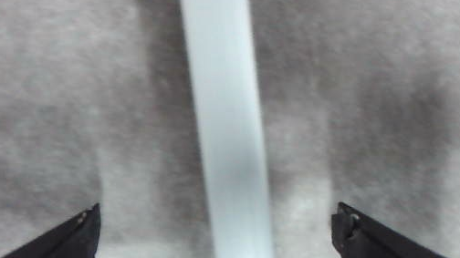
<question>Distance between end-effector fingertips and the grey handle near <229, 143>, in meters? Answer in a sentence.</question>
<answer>From the end effector fingertips to the grey handle near <229, 143> it is 0.026 meters.</answer>
